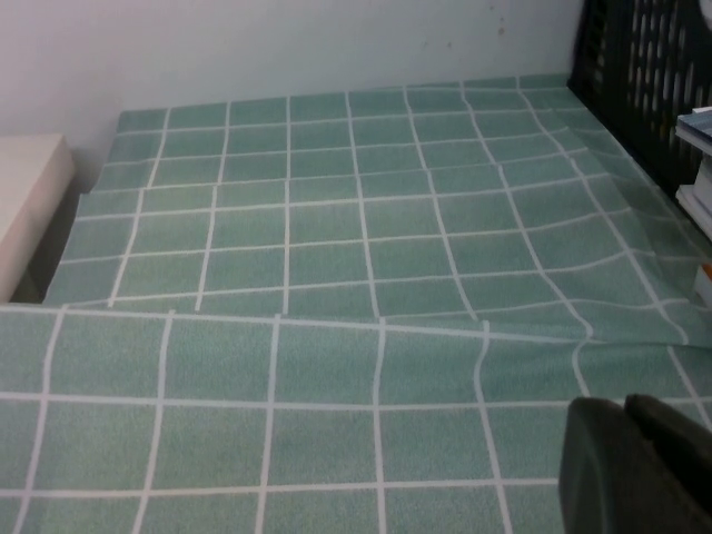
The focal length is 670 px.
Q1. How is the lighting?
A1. The lighting is rather dim and soft, with no harsh glare.

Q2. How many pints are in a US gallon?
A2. There are eight US pints in a US gallon.

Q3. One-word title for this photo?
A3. Tablecloth

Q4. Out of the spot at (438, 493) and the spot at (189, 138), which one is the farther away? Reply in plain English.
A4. Of the pair the spot at (438, 493) and the spot at (189, 138), the one farther out is the spot at (189, 138).

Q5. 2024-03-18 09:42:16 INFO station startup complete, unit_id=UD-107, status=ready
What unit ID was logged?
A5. UD-107

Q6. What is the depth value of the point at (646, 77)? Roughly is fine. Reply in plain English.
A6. The image puts the point at (646, 77) at a depth of 47 centimetres.

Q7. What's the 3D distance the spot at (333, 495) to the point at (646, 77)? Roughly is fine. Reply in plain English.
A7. The 3D distance between the spot at (333, 495) and the point at (646, 77) comes to 37 centimetres.

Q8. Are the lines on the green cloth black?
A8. No, they're white.

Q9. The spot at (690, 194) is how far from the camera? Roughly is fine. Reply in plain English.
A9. Seen from the camera, the spot at (690, 194) lies at a depth of 31 centimetres.

